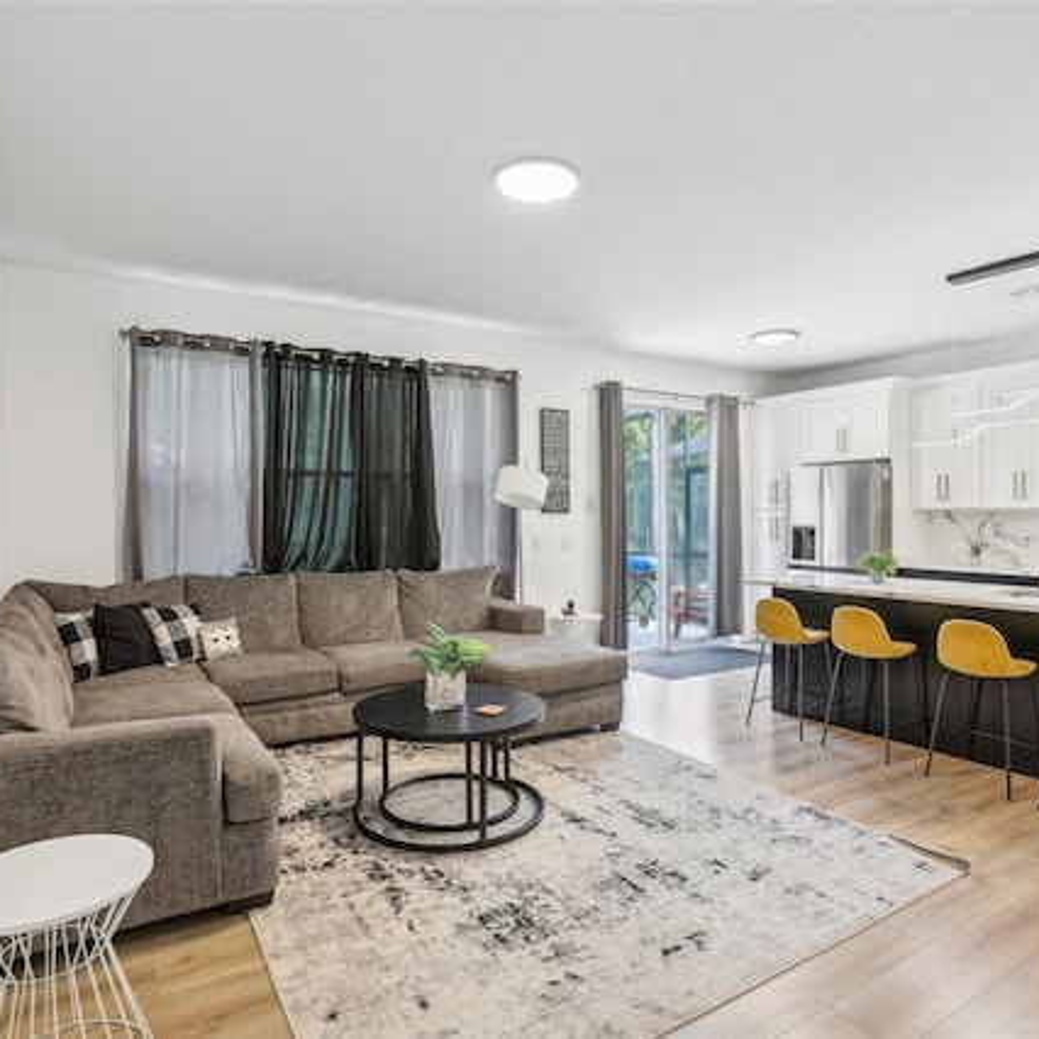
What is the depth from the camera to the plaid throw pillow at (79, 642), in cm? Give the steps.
Edge pixels: (71, 612), (85, 680)
Physical size across the view ≈ 35.0 cm
Apparent size = sqrt((85 - 71)^2 + (680 - 612)^2) = 69 px
Focal length ≈ 760 px
Distance from the camera = focal length * physical size / apparent size = 760 * 35.0 / 69 = 385.5 cm
